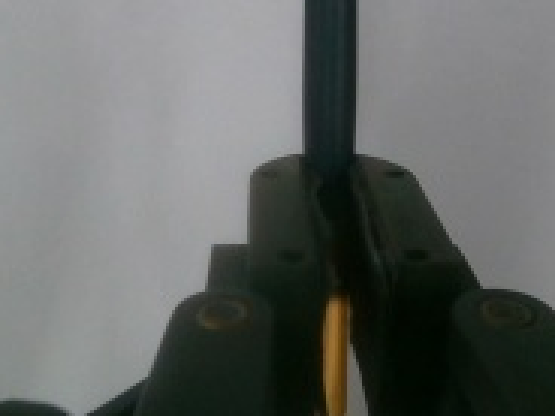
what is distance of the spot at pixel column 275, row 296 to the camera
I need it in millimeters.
~77mm

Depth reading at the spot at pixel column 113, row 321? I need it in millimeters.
~170mm

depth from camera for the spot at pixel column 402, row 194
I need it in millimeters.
~92mm

